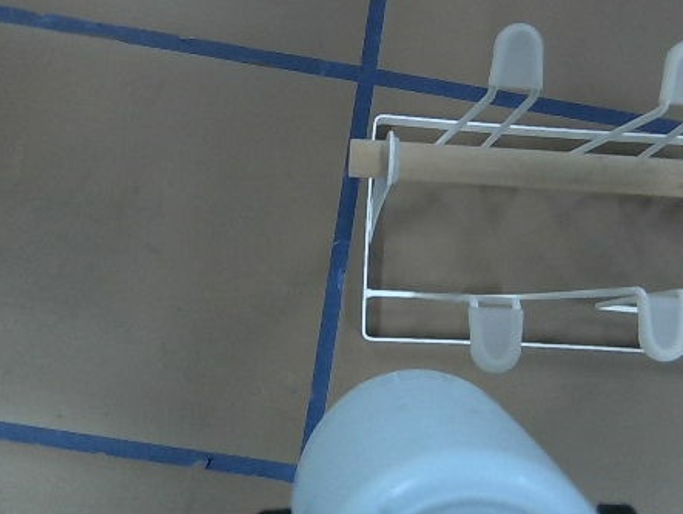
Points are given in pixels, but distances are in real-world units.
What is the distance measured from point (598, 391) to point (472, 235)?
0.119 m

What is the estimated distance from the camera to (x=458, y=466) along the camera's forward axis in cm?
13.0

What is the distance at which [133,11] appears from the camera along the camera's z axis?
1.457ft

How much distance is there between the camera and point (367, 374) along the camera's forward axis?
1.371 feet

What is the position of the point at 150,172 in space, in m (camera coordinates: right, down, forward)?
(-0.112, -0.050, 0.433)

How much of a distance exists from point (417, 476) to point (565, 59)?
37.1 centimetres

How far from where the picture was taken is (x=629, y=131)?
434mm

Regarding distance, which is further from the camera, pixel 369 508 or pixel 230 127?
pixel 230 127

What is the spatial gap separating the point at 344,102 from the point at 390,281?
0.366ft

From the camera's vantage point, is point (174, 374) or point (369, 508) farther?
point (174, 374)

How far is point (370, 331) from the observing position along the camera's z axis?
0.420 m

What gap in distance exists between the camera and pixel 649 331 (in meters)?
0.263

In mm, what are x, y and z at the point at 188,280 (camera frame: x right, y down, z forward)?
(-89, 14, 425)

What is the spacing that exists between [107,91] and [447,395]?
34.0cm

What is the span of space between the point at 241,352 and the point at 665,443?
257 millimetres

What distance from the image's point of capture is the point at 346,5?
44.4 cm

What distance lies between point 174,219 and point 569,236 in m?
0.235

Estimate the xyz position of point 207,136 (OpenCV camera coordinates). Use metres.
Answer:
(-0.079, -0.071, 0.435)

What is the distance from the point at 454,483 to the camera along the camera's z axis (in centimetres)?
12.8

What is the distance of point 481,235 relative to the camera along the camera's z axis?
42.6 centimetres
